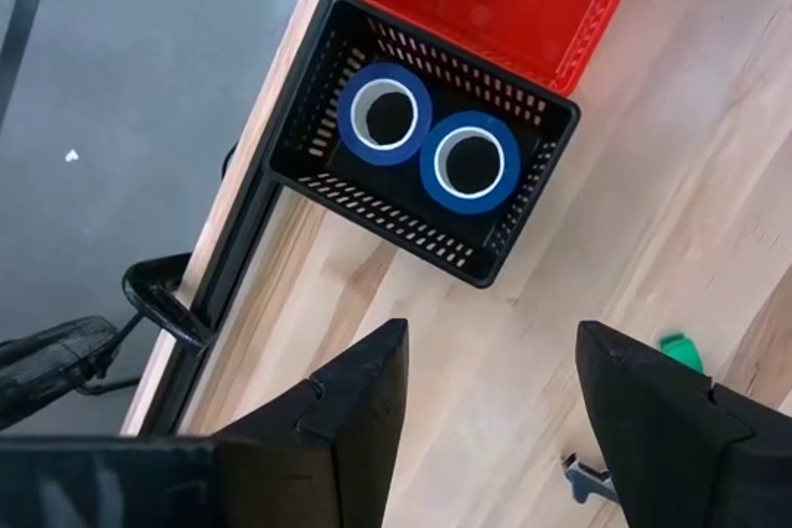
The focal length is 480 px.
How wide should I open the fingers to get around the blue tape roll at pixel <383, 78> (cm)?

5.9 centimeters

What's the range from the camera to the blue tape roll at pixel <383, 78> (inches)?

11.5 inches

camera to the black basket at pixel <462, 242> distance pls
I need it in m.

0.315 meters

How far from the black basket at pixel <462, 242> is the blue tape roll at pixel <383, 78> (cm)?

11.4 centimeters

